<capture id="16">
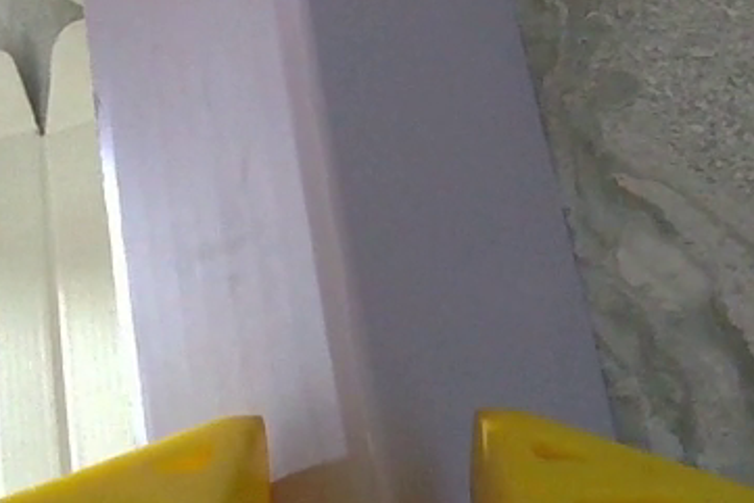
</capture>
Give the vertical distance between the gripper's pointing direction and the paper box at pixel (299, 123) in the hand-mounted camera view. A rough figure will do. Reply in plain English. 3 cm up.
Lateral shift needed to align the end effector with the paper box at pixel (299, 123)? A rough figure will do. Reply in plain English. 1 cm to the left, roughly.
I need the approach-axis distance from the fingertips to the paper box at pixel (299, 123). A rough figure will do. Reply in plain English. Estimated 2 cm.
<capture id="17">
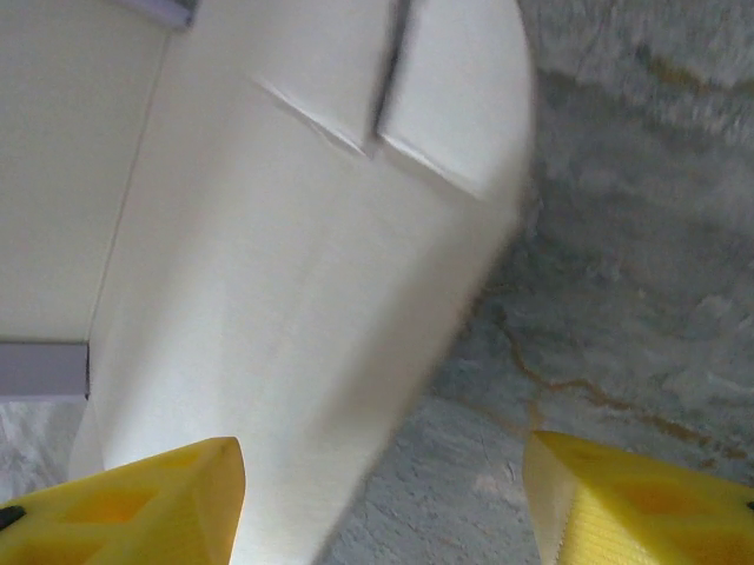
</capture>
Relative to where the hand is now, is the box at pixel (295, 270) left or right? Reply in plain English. Should be left.
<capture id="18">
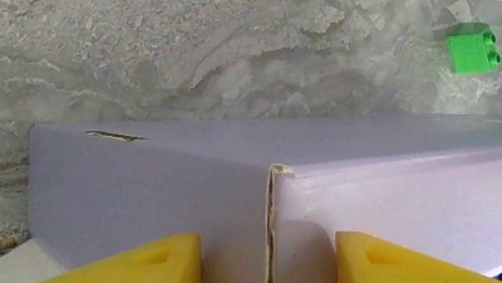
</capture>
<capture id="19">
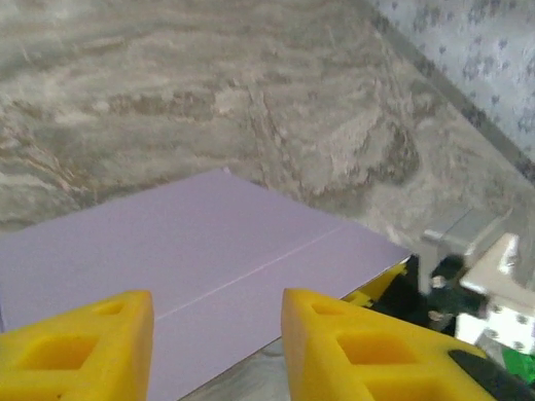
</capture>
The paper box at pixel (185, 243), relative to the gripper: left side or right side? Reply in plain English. Left.
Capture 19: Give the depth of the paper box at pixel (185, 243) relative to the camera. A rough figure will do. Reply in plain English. 25 cm, roughly.
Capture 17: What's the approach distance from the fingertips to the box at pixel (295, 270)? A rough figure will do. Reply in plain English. That'd be 8 cm.
